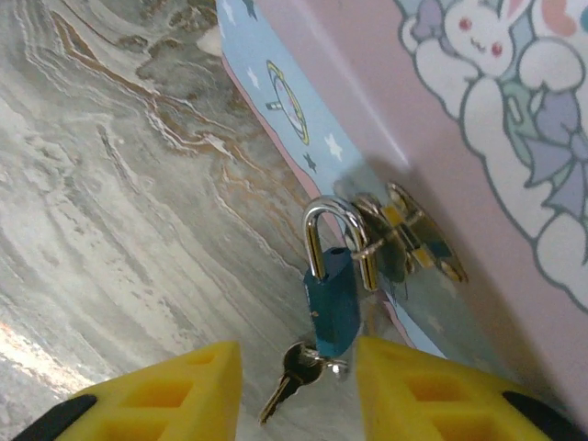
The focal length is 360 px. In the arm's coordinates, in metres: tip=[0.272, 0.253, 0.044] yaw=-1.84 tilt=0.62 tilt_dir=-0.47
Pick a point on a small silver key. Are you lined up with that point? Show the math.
Small silver key: pixel (303, 369)
Where the gripper would land if lowered vertically: (287, 337)
Gap right in the picture ≈ 0.005 m
Gap up in the picture ≈ -0.011 m
Picture right, in the arm's axes = (cos(yaw), sin(yaw)) = (cos(-1.84), sin(-1.84)) = (-0.266, -0.964)
Picture up, in the arm's axes = (-sin(yaw), cos(yaw)) = (0.964, -0.266)
Move = gap right × picture right + gap up × picture up = 0.005 × (-0.266, -0.964) + (-0.011) × (0.964, -0.266) = (-0.012, -0.002) m
Target = tip + move = (0.272, 0.253) + (-0.012, -0.002) = (0.260, 0.251) m
Length of the move = √((-0.012)² + (-0.002)²) = 0.012 m
Lined up (within 0.02 m)? 0.012 < 0.02, so yes
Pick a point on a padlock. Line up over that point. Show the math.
Padlock: pixel (329, 277)
Where the gripper would land if lowered vertically: (287, 337)
Gap right in the picture ≈ 0.007 m
Gap up in the picture ≈ 0.021 m
Picture right, in the arm's axes = (cos(yaw), sin(yaw)) = (cos(-1.84), sin(-1.84)) = (-0.266, -0.964)
Picture up, in the arm's axes = (-sin(yaw), cos(yaw)) = (0.964, -0.266)
Move = gap right × picture right + gap up × picture up = 0.007 × (-0.266, -0.964) + 0.021 × (0.964, -0.266) = (0.018, -0.012) m
Target = tip + move = (0.272, 0.253) + (0.018, -0.012) = (0.290, 0.241) m
Length of the move = √(0.018² + (-0.012)²) = 0.022 m
Lined up before moving (within 0.02 m)? 0.022 ≥ 0.02, so no
